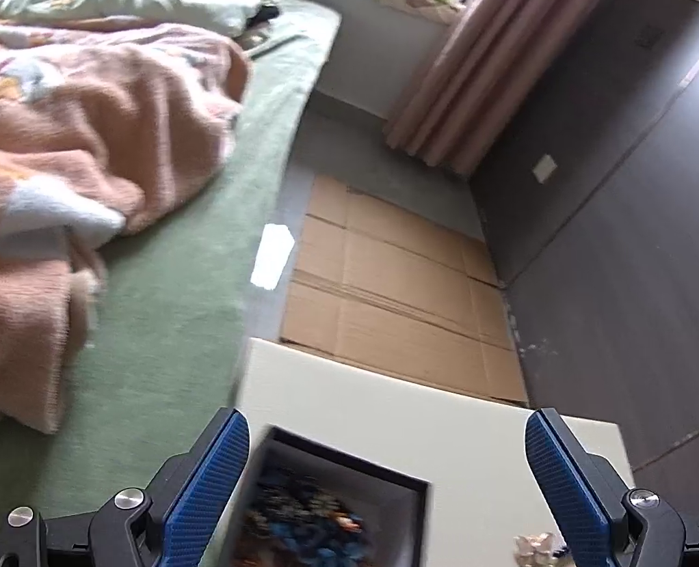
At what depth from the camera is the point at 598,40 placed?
114.6 centimetres

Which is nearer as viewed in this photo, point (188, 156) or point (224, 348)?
point (224, 348)

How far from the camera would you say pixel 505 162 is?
155.3 cm

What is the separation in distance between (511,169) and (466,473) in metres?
1.441

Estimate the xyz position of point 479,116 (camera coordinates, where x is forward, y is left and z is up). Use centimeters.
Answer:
(152.3, -50.2, 66.8)

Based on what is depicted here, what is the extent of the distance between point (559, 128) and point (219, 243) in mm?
1339

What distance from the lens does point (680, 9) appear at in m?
0.770

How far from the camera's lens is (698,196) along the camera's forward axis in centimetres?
69.0

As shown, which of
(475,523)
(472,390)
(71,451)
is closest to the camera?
(71,451)

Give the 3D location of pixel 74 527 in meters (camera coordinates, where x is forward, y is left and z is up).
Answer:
(0.064, 0.060, -0.050)

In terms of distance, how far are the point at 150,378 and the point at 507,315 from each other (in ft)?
3.924

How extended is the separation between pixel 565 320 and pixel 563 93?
34.64 inches

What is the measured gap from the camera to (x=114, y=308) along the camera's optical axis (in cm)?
27.6

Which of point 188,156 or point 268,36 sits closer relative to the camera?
point 188,156

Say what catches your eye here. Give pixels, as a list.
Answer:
- blue bracelet [327, 548]

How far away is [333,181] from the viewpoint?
53.67 inches

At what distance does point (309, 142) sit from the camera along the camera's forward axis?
1.468 meters

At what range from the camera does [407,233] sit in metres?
1.343
